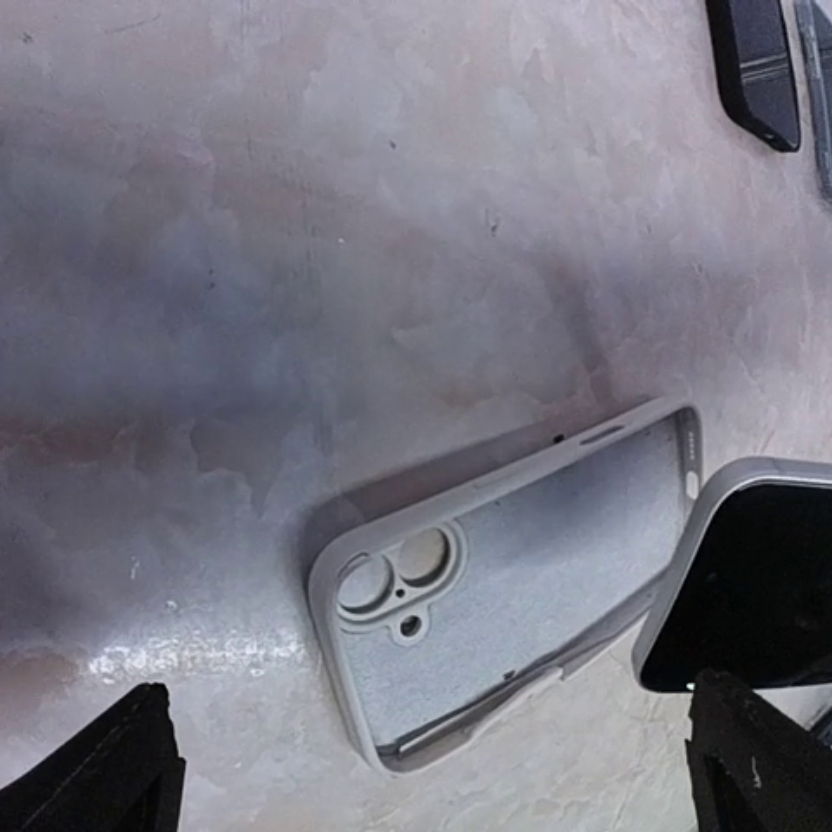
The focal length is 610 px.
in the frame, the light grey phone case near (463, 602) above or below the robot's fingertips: Above.
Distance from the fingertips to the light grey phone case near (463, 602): 74mm.
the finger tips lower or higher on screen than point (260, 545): Lower.
